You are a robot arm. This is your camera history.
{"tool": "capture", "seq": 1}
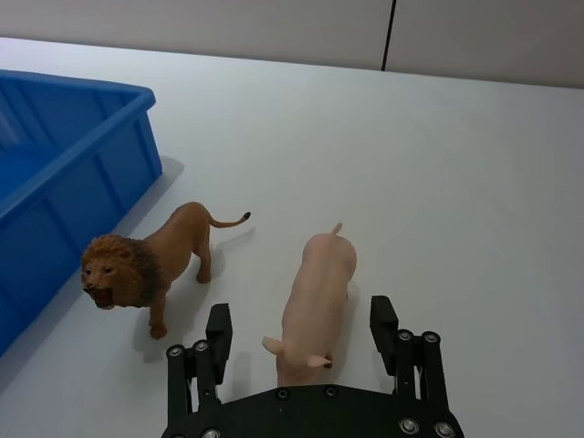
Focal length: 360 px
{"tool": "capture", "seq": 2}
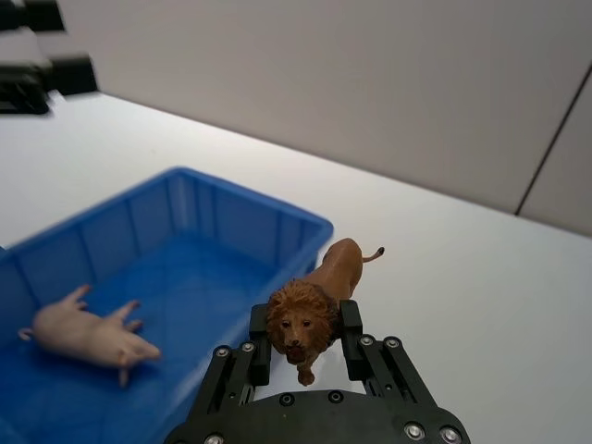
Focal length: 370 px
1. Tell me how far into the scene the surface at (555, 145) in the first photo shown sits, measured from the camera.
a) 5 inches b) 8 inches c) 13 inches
c) 13 inches
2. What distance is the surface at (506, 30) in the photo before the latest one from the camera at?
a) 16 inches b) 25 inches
a) 16 inches
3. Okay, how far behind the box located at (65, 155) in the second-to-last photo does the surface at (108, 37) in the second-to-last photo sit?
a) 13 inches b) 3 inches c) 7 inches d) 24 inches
a) 13 inches
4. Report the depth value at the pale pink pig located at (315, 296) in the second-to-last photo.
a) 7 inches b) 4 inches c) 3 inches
a) 7 inches
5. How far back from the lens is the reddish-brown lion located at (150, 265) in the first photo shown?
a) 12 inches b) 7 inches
b) 7 inches
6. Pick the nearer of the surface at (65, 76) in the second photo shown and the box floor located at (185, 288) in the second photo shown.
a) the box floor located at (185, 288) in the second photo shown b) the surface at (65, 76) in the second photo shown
b) the surface at (65, 76) in the second photo shown
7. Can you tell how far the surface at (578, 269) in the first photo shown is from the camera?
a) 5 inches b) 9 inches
b) 9 inches
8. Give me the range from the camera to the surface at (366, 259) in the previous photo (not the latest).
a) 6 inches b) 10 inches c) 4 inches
b) 10 inches
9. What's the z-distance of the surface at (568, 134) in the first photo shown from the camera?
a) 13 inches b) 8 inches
a) 13 inches
